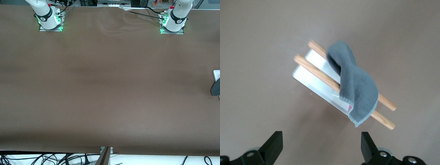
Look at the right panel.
How far is the towel seen at 355,86 laterally from where the fingertips are in m?
Answer:
0.049 m to the right.
How far forward of the tool tip is the towel seen at 355,86, along the tool axis in m?
Answer:
0.047 m.
To get the towel seen at 355,86 straight ahead of the gripper, up or down in its camera view?
Answer:
Up.
